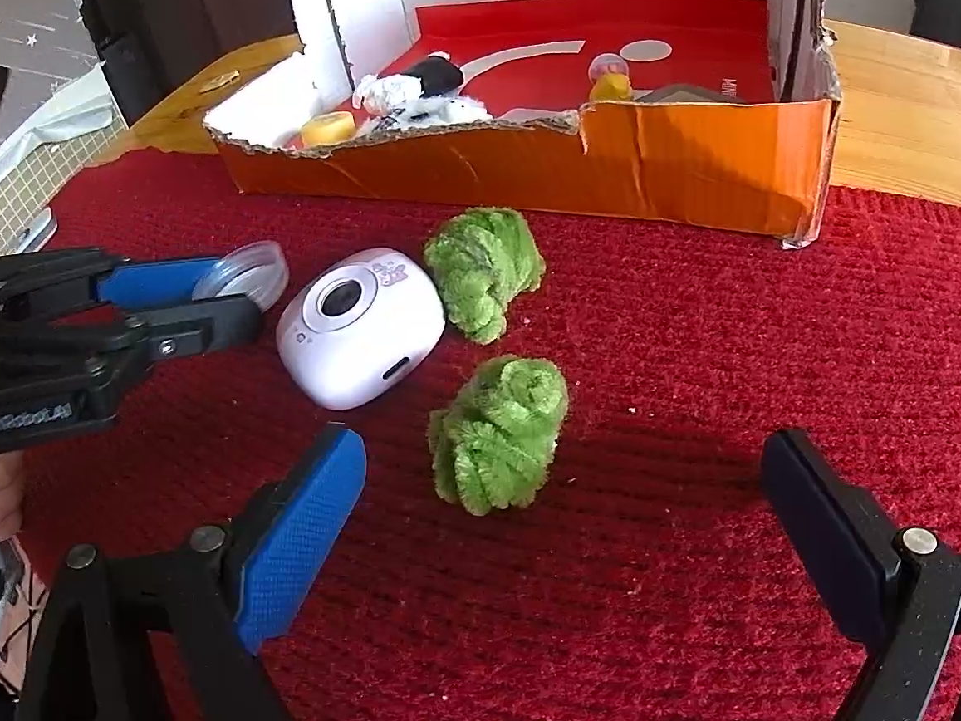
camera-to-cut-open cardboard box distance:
15.1 centimeters.
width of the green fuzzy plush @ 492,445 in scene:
3.2 centimeters.
